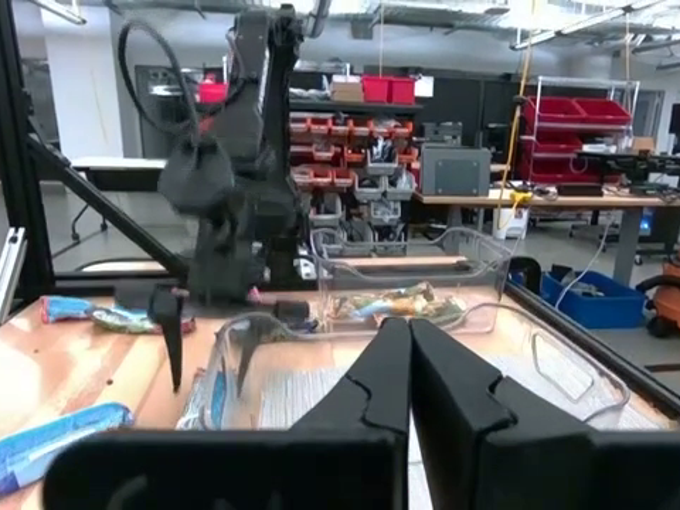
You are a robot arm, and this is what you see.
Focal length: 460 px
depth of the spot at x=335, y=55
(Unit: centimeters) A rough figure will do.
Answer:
451 centimeters
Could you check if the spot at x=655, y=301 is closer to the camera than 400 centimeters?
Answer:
yes
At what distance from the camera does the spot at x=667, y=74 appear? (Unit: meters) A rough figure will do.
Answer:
4.62 meters
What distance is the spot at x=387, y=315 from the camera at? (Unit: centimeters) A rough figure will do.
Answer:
59 centimeters
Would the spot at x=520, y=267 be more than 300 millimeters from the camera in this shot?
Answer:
yes
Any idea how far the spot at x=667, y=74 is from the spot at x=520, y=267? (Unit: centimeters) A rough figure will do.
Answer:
535 centimeters
